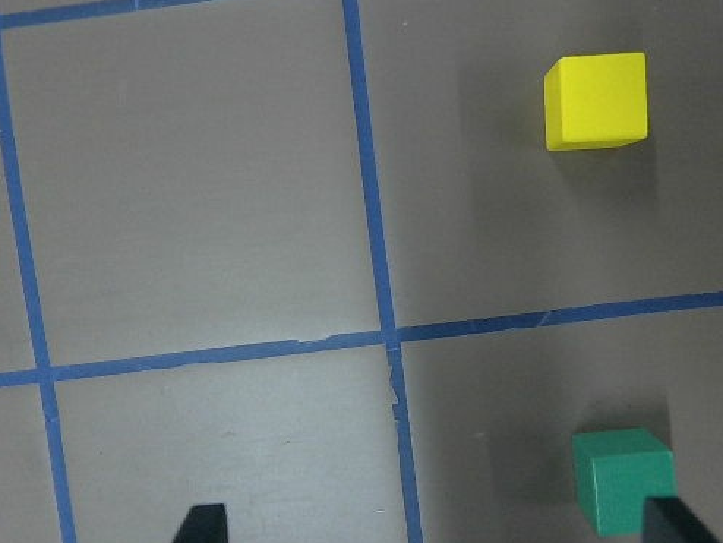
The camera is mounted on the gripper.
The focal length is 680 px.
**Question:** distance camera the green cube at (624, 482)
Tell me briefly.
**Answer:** The green cube at (624, 482) lies at roughly 40.4 cm from the camera.

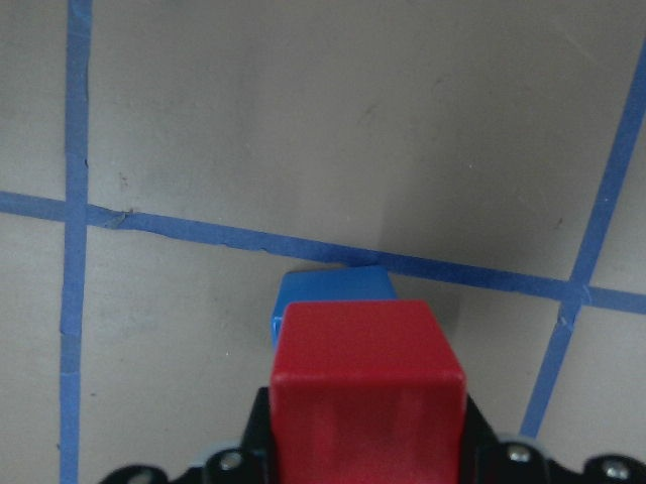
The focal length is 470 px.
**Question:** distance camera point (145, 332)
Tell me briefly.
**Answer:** Point (145, 332) lies at roughly 22.9 cm from the camera.

